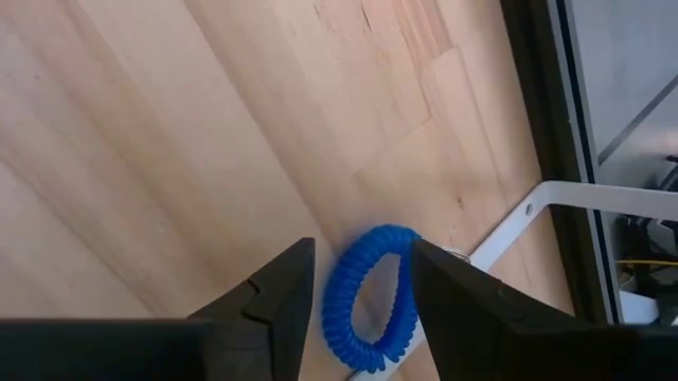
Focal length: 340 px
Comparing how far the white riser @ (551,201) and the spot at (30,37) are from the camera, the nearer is the spot at (30,37).
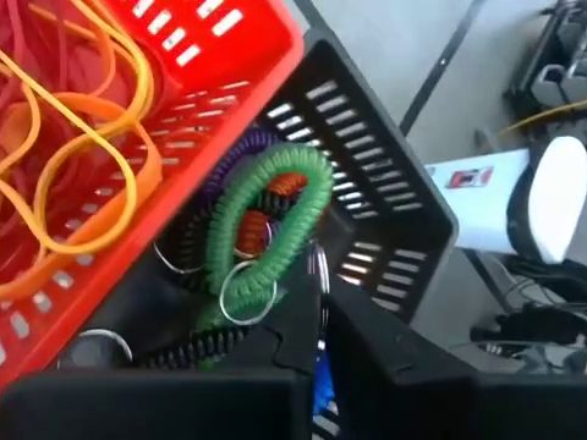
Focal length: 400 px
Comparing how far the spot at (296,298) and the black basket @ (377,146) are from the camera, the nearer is the spot at (296,298).
